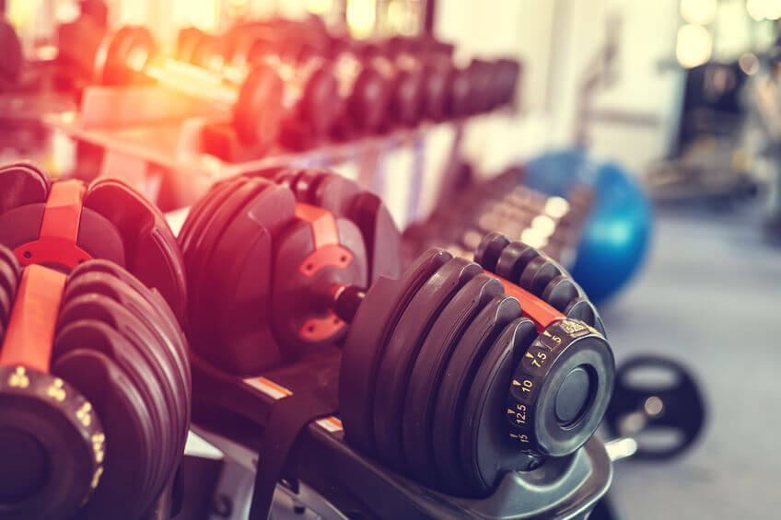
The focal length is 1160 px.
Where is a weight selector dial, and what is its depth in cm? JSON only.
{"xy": [561, 388], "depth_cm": 96.2}
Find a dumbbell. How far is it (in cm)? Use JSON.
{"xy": [404, 332], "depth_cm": 96.2}
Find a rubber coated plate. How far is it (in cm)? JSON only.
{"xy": [409, 352], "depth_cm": 95.8}
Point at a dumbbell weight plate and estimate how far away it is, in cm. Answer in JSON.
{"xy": [437, 370], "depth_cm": 94.9}
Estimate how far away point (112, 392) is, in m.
0.85
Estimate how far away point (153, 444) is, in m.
0.87
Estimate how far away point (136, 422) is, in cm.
85.8
